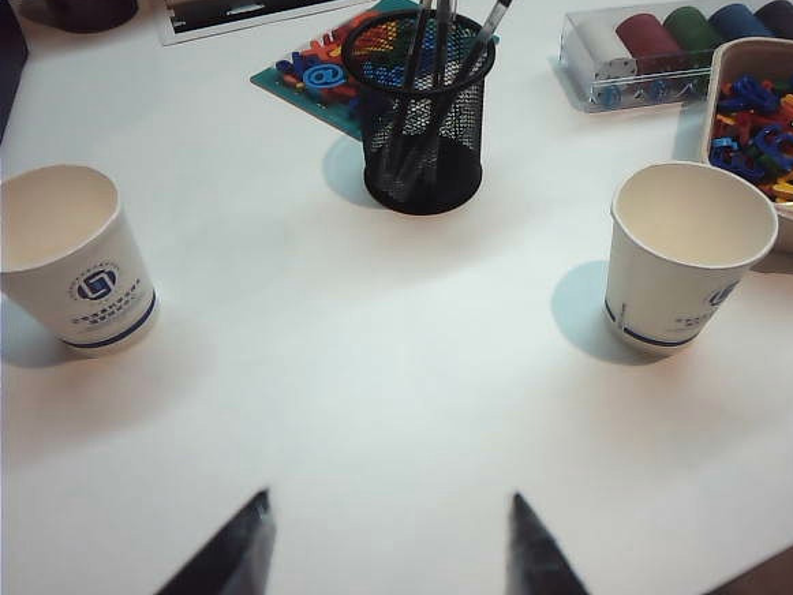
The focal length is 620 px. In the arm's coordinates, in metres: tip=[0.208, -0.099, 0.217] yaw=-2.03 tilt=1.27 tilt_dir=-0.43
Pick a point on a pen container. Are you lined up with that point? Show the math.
Pen container: at (425, 113)
Spot straight below the gripper: below the image
Error right in the image ~ -0.015 m
Error up in the image ~ 0.267 m
Image right, in the arm's axes = (cos(yaw), sin(yaw)) = (cos(-2.03), sin(-2.03)) = (-0.443, -0.896)
Image up, in the arm's axes = (-sin(yaw), cos(yaw)) = (0.896, -0.443)
Move = error right * image right + error up * image up = -0.015 * (-0.443, -0.896) + 0.267 * (0.896, -0.443) = (0.246, -0.105) m
Goal = tip + move = (0.208, -0.099) + (0.246, -0.105) = (0.454, -0.204) m
Length of the move = sqrt(0.246**2 + (-0.105)**2) = 0.267 m
Lined up (within 0.02 m)? 0.267 >= 0.02, so no
